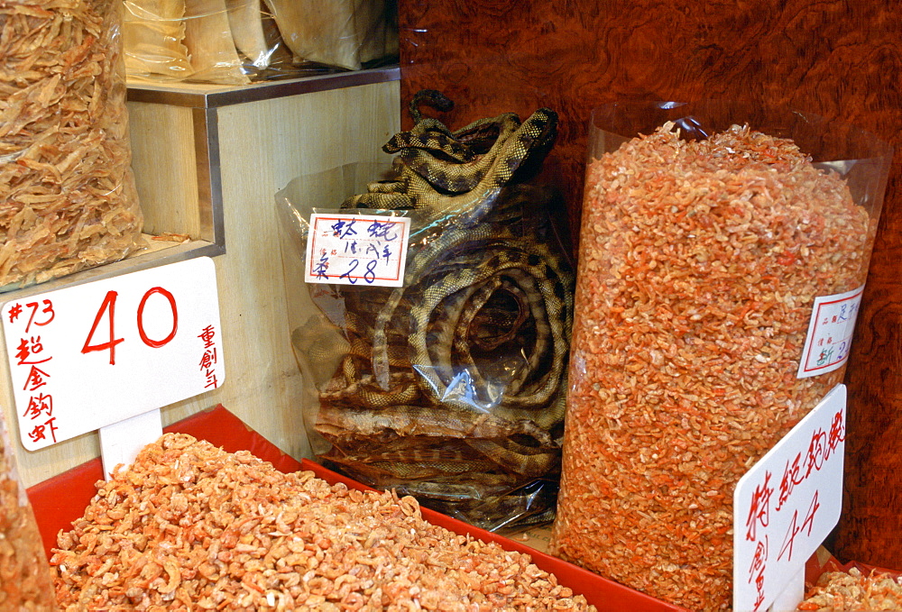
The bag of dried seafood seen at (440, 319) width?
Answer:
24.8 cm
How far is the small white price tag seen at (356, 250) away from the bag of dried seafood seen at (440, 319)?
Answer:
9.5 cm
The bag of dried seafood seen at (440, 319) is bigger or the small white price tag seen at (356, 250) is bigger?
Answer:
the bag of dried seafood
